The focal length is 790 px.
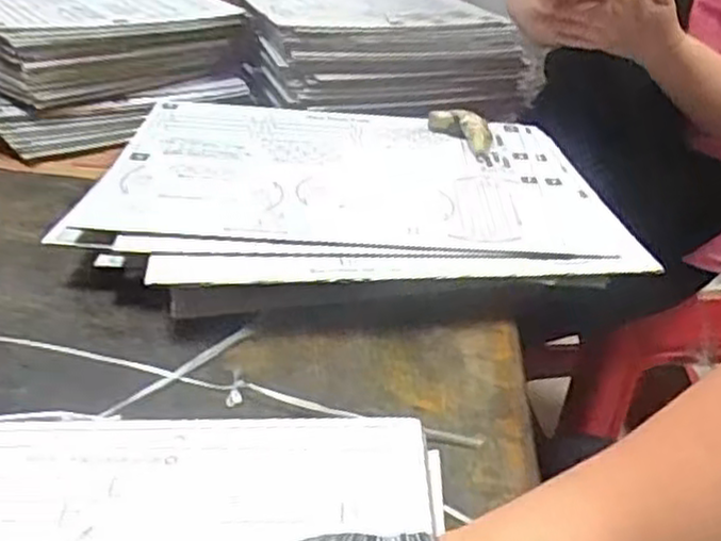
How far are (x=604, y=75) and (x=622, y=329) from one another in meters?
0.411

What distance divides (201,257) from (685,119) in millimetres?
609

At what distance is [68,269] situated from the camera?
64.5 centimetres

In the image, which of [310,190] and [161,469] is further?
[310,190]

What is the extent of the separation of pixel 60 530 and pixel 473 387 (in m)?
0.285

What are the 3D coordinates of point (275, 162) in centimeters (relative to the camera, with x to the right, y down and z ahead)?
(-7.6, -9.8, 72.8)

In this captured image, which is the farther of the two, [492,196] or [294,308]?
[492,196]

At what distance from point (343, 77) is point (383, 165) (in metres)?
0.201

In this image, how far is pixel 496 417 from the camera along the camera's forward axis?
19.93 inches

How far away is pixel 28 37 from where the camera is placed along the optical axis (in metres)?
0.822

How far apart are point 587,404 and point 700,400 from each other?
0.960 meters

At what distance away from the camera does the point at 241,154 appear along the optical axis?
74.9 centimetres

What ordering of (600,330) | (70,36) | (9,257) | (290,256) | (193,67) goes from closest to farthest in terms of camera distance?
(290,256) < (9,257) < (70,36) < (193,67) < (600,330)

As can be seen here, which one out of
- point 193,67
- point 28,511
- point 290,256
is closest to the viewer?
point 28,511

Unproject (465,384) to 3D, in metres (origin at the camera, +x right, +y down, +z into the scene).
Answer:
(0.073, 0.079, 0.536)

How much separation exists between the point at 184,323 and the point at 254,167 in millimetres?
193

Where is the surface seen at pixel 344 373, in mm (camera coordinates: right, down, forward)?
(-10, 70, 540)

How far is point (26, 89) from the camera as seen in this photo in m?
0.828

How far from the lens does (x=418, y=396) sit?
1.727ft

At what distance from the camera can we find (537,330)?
1012 millimetres

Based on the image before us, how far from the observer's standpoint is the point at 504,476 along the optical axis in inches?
18.19

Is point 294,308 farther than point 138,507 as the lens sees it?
Yes

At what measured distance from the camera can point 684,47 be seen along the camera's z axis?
0.822 meters
